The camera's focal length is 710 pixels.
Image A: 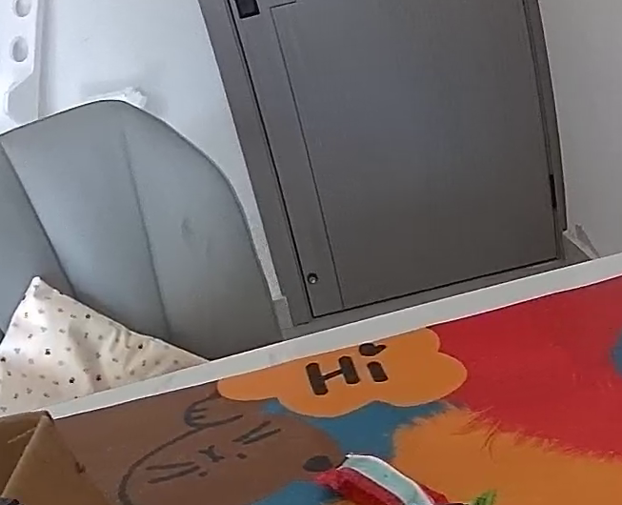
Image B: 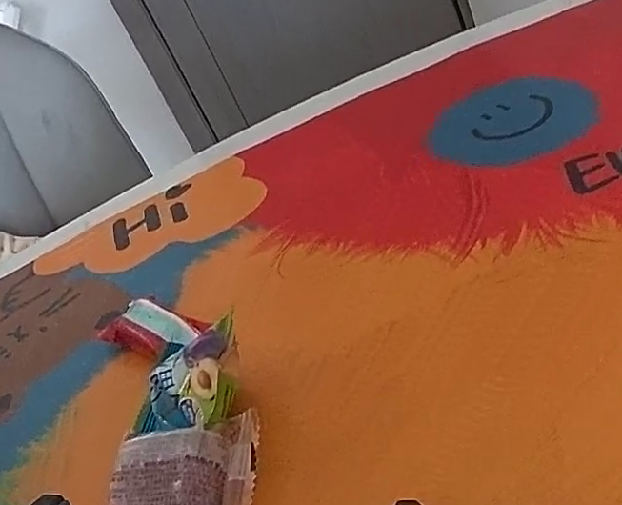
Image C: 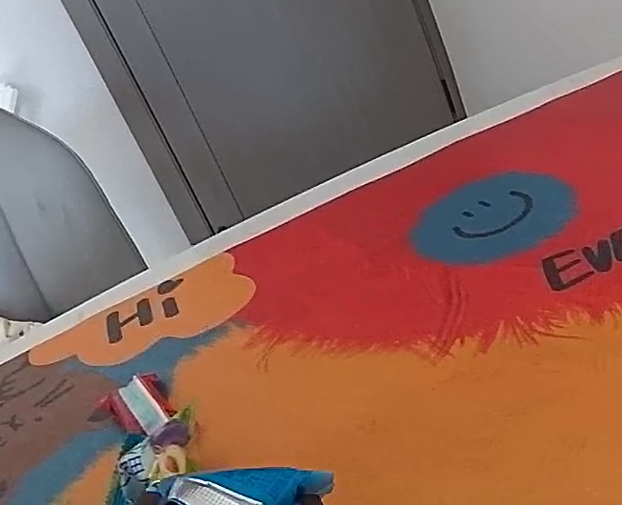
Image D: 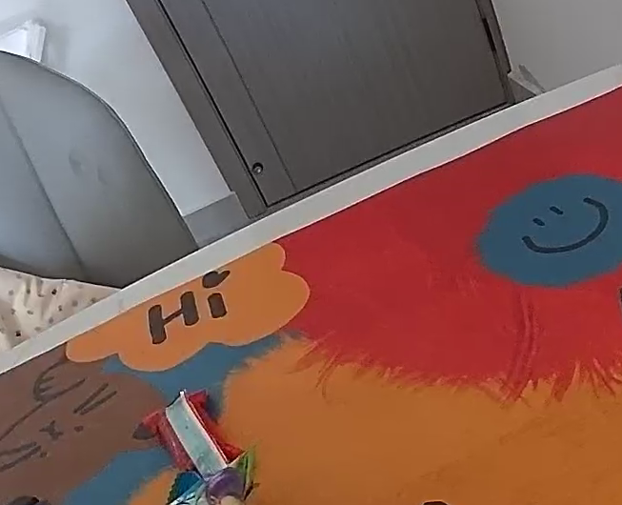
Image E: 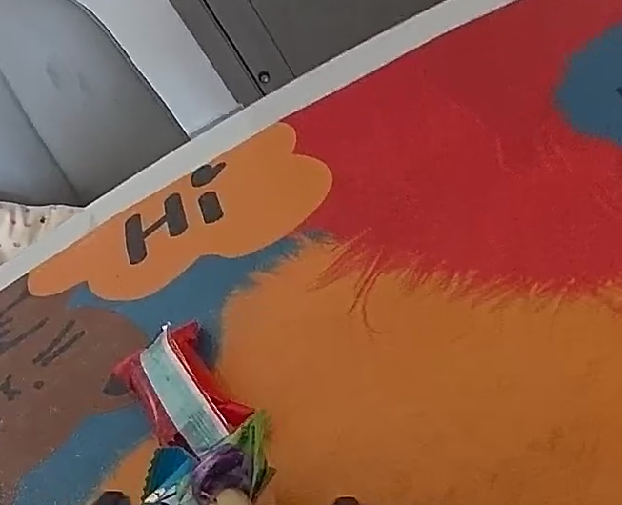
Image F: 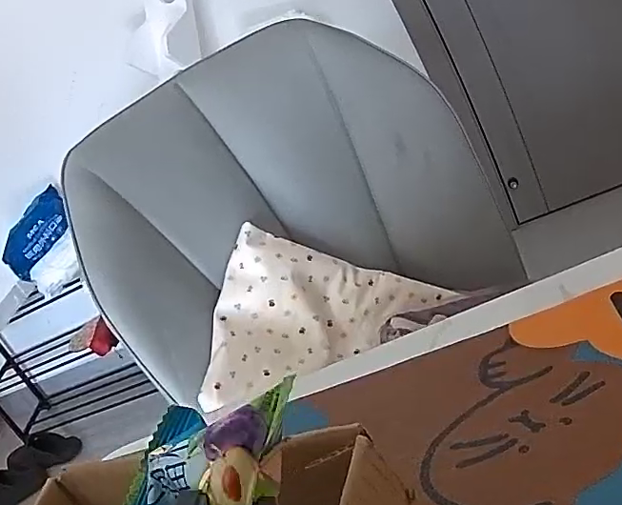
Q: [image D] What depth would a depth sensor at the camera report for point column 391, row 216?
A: 410 mm
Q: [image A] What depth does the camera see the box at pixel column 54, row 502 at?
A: 260 mm
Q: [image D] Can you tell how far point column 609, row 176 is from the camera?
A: 363 mm
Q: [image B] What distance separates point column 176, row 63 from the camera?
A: 1791 mm
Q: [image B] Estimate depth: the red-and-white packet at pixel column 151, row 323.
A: 299 mm
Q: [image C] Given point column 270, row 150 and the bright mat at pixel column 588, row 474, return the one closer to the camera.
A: the bright mat at pixel column 588, row 474
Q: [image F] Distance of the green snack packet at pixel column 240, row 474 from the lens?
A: 130 mm
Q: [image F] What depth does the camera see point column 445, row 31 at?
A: 1674 mm
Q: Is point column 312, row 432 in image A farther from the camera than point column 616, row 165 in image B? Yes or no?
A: yes
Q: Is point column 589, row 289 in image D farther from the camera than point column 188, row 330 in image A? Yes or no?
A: no
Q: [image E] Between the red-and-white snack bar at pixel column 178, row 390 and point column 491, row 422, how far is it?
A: 91 mm
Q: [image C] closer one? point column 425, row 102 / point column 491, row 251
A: point column 491, row 251
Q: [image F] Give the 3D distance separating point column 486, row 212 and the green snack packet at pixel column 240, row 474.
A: 725 mm
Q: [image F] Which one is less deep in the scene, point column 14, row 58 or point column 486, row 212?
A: point column 486, row 212
